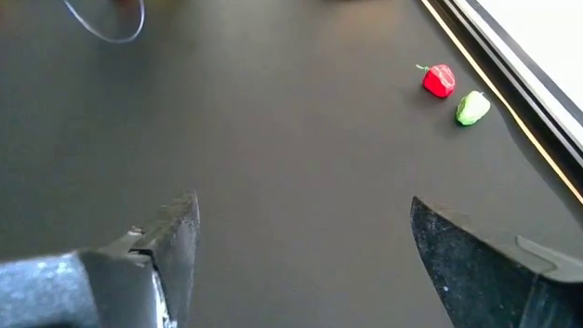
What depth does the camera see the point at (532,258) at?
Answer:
It's about 6.1 centimeters away.
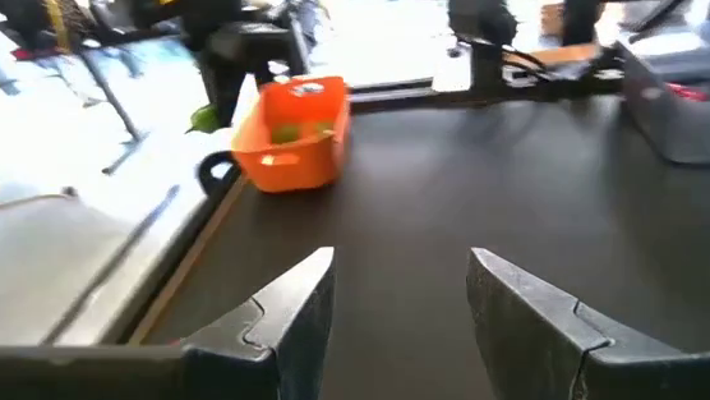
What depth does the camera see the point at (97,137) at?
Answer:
It's about 324.5 centimeters away.
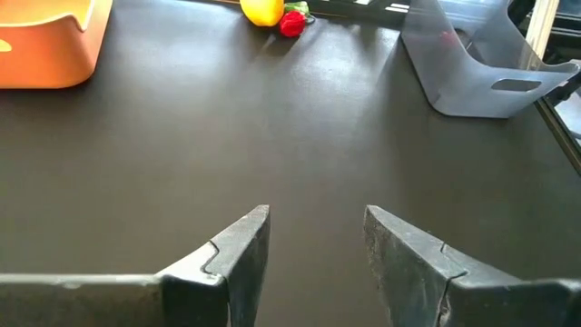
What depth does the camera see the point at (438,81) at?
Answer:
It's about 34.6 centimeters away.
